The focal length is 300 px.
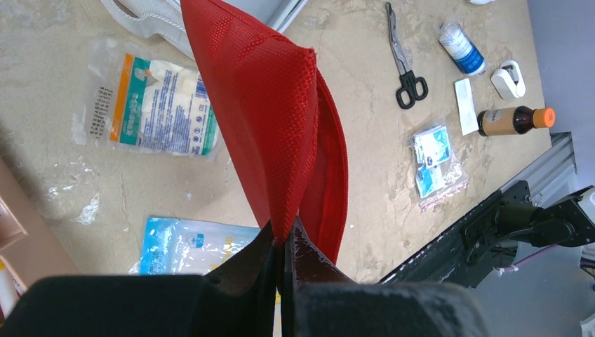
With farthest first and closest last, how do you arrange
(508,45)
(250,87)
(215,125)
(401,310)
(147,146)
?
1. (508,45)
2. (215,125)
3. (147,146)
4. (250,87)
5. (401,310)

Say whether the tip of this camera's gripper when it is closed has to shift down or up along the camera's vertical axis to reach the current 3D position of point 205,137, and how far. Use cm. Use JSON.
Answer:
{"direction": "up", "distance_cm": 5.8}

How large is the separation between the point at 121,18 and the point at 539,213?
58.7 cm

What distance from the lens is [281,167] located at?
0.316ft

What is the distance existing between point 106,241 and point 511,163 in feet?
2.145

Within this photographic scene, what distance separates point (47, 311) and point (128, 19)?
0.278 m

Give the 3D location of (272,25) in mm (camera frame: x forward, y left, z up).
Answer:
(263, 26, 127)

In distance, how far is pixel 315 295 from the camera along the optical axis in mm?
34

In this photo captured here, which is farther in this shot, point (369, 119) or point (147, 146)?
point (369, 119)

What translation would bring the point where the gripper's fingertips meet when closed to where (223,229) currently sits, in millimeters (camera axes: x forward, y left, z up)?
(172, 76, -36)

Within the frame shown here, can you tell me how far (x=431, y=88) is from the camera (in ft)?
1.509

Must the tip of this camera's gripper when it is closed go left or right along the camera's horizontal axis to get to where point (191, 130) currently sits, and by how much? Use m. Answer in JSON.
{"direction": "left", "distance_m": 0.100}

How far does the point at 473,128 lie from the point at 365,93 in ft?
0.756

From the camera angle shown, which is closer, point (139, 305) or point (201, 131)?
point (139, 305)

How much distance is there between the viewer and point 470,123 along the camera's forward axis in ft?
1.639

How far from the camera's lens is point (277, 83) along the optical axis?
88 mm

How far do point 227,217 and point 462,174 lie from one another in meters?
0.385

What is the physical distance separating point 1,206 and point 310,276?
0.828 ft

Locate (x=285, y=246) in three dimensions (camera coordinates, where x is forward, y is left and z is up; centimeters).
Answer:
(10.6, 0.6, -2.6)

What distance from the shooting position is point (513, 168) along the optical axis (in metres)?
0.573

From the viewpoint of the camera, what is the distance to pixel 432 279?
473 mm

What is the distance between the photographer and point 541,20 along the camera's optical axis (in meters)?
0.597

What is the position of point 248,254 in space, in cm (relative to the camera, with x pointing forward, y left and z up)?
(9.6, 1.7, -2.7)

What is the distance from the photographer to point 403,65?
428mm

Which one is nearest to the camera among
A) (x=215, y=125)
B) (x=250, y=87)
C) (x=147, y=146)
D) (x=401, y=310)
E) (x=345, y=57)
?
(x=401, y=310)

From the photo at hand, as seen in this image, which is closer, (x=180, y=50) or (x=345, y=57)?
(x=180, y=50)

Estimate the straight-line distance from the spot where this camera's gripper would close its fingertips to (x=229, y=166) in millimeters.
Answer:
193
